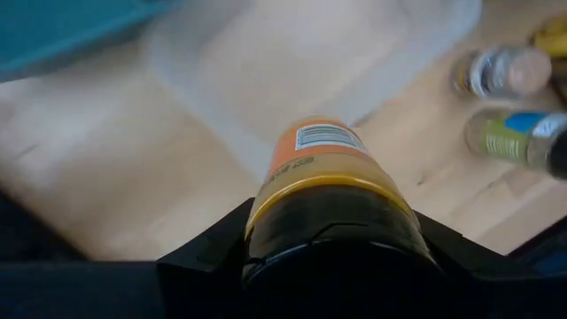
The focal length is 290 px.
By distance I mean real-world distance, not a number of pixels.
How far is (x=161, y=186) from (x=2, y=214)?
0.128 meters

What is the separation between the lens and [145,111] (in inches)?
9.62

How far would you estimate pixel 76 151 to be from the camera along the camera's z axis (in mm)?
249

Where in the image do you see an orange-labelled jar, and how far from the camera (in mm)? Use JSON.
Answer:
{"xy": [323, 159], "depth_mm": 83}

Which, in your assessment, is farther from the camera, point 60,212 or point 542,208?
point 542,208

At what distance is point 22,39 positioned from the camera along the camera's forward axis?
22.4 centimetres

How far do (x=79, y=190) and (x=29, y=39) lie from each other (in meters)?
0.128

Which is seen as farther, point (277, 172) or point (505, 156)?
point (505, 156)

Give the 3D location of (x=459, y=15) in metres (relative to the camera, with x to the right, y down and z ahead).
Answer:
(0.148, -0.126, 0.242)

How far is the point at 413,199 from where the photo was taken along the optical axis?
0.290 metres

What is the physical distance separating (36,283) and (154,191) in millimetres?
247

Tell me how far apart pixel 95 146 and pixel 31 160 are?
0.057 metres

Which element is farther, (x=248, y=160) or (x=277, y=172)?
(x=248, y=160)

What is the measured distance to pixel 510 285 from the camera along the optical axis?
4.9 cm

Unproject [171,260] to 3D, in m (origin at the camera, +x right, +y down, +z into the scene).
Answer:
(-0.025, 0.021, 0.061)

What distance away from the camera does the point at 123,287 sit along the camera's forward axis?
35mm

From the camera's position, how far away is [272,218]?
0.067m

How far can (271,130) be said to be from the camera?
0.845ft
